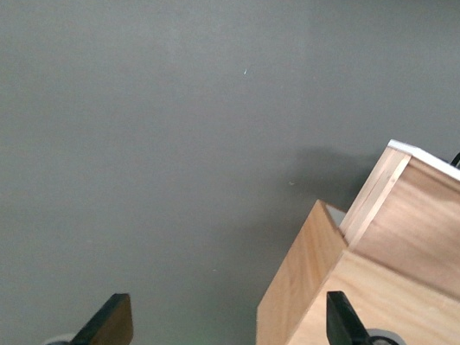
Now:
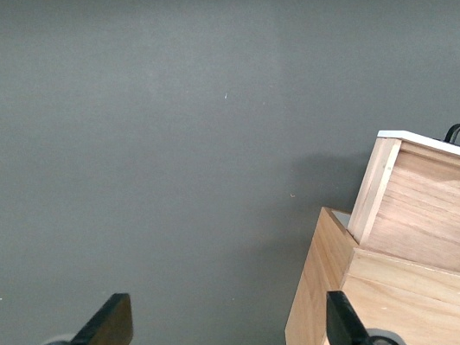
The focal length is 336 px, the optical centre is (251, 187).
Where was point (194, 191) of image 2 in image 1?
[195, 160]
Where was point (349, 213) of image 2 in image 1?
[343, 211]
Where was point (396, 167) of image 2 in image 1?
[399, 179]
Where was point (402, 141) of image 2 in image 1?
[411, 157]
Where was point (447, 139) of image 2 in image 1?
[454, 163]
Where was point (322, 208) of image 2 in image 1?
[317, 201]
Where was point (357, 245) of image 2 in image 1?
[346, 247]
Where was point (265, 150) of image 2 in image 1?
[274, 134]
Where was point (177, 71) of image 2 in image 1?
[201, 35]
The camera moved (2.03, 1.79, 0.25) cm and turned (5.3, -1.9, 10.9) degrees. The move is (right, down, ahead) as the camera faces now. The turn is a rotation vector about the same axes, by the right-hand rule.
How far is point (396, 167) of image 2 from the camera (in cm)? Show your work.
In image 1: (399, 179)
Lens distortion: small
Corrected for the turn = (399, 179) rotated by (-5.3, 1.9, -10.9) degrees = (411, 181)
Parallax in x = 411 - 396 = 15 px
Pixels from centre = 411 - 251 = 160 px
Depth = (focal length × move right - pixels from centre × move ahead) / parallax = (336 × 2.03 - 160 × 0.25) / 15 = (682.08 - 40) / 15 = 642.08 / 15 = 42.8 cm
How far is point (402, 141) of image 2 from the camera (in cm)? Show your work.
In image 1: (411, 157)
Lens distortion: small
Corrected for the turn = (411, 157) rotated by (-5.3, 1.9, -10.9) degrees = (418, 157)
Parallax in x = 418 - 402 = 16 px
Pixels from centre = 418 - 251 = 167 px
Depth = (focal length × move right - pixels from centre × move ahead) / parallax = (336 × 2.03 - 167 × 0.25) / 16 = (682.08 - 41.75) / 16 = 640.33 / 16 = 40.0 cm
